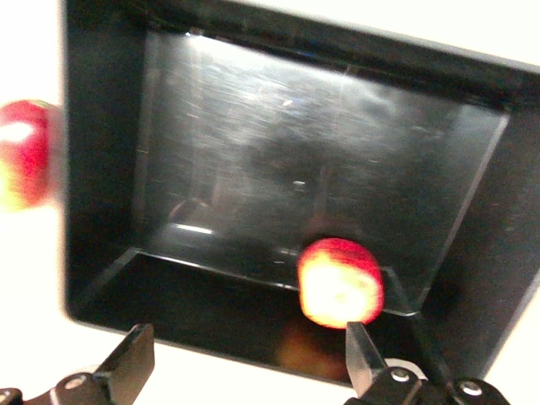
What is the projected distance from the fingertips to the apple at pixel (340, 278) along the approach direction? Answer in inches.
Around 3.8 in.
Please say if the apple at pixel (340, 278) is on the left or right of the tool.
Right.
